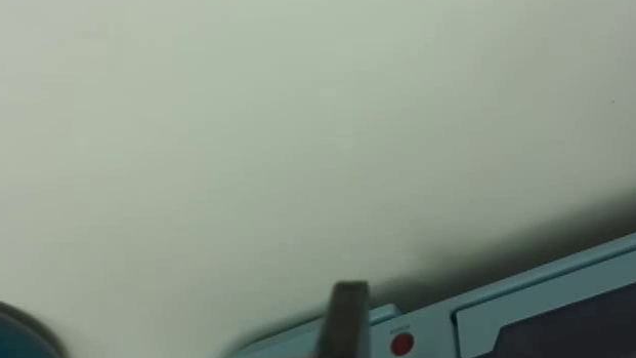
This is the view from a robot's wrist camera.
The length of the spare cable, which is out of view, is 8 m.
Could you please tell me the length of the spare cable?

The spare cable is 8 m long.

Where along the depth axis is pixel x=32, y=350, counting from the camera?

43.8 cm.

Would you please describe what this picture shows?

The picture shows a mostly plain, pale surface, with part of a light blue-grey device that has a red button-like circle and a dark panel at the lower right, a blurry dark object at the bottom centre, and a dark rounded shape in the lower left corner.

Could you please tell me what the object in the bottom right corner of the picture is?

It is a pale blue-grey device or appliance with a dark panel on its front.

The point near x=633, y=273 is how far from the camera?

32.7 cm.

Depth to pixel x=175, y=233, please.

39.4 cm.

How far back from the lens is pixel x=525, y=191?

36.4 cm.

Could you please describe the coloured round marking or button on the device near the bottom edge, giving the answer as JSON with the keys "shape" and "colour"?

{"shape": "circle", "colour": "red"}

